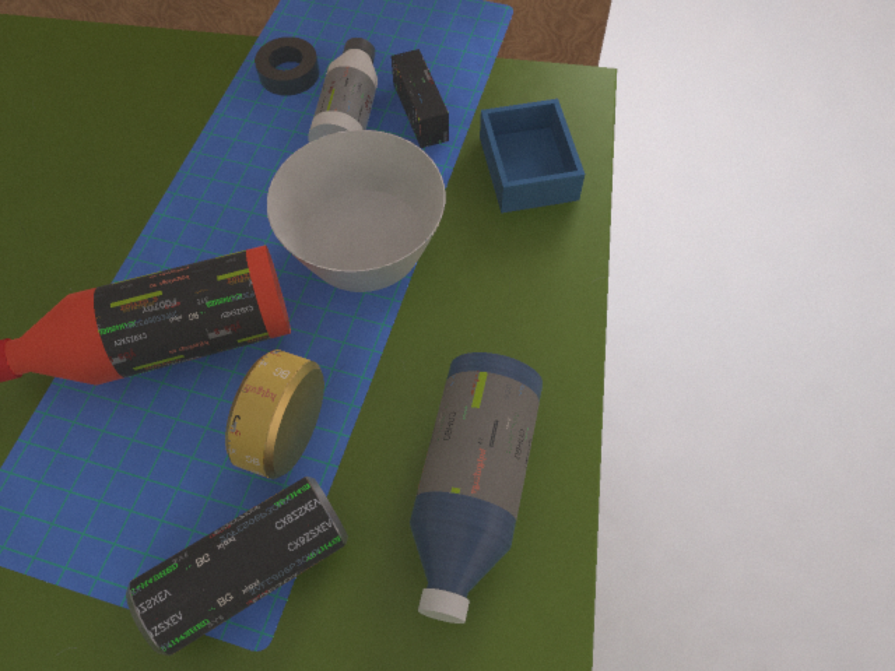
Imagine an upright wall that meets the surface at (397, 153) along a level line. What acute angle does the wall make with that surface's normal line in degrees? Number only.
73
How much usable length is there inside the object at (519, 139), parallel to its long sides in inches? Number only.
3.1
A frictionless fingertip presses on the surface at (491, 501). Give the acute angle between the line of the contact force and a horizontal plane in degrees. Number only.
61
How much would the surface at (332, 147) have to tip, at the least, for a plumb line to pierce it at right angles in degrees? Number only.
73
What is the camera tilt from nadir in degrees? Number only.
29
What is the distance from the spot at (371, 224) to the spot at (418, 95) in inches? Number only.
5.1
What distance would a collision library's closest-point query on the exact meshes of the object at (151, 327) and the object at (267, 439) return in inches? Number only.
1.1
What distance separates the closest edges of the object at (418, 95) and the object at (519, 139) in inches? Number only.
1.1
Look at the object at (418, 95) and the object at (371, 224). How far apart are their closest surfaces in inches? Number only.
1.9
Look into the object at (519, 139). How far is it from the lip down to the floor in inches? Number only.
1.2
